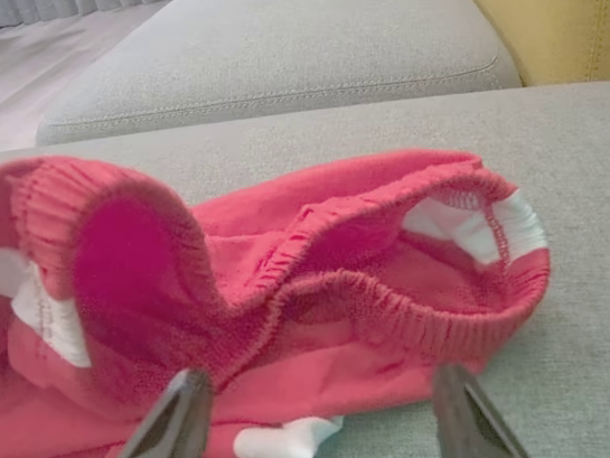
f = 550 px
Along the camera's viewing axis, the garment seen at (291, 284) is 16.4cm out.
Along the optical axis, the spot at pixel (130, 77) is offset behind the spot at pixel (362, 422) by 51.8cm.
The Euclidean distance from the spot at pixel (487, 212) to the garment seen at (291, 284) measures 6.7cm.
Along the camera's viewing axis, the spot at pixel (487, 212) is 17.8cm out.
